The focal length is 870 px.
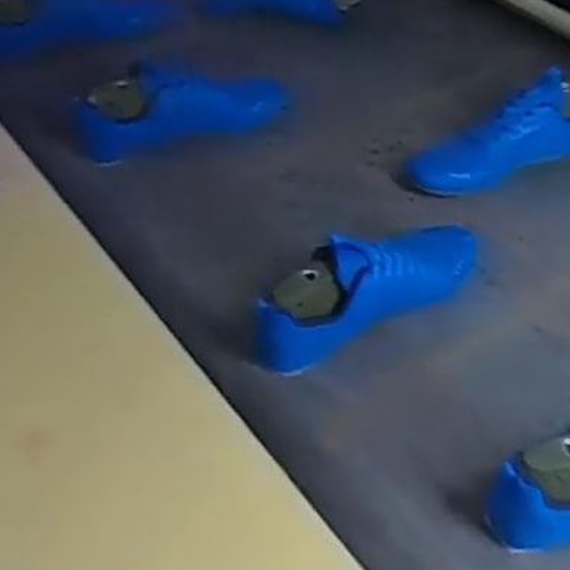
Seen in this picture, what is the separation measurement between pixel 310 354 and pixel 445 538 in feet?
0.704

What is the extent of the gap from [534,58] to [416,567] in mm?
860

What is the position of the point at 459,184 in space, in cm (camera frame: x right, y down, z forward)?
(20.2, -11.7, 100.1)

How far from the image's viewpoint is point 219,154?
3.699 feet

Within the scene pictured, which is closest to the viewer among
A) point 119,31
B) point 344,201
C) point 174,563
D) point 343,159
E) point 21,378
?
point 174,563

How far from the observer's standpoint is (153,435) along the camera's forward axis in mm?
721

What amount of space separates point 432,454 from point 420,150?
43.0cm

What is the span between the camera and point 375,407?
0.793m

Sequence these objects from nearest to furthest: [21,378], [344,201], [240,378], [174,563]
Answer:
[174,563] → [21,378] → [240,378] → [344,201]

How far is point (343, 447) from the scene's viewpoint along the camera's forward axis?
76.8 centimetres

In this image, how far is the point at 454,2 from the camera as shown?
1322mm

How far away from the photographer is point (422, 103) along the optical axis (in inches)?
46.13

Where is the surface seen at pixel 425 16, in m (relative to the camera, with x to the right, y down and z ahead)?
(0.216, -0.414, 1.314)

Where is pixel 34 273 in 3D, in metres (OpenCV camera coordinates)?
(-0.235, -0.011, 0.833)

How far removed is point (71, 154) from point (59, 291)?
1.063 ft

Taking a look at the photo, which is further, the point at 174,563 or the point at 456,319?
the point at 456,319

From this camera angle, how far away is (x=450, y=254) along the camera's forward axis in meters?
0.899

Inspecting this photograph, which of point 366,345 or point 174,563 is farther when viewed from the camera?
point 366,345

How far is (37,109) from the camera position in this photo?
117.4 cm

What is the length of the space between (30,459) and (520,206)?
1.939 ft

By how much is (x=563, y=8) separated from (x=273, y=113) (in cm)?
48.1

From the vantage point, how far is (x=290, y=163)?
1.099m

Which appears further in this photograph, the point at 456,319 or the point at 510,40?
the point at 510,40
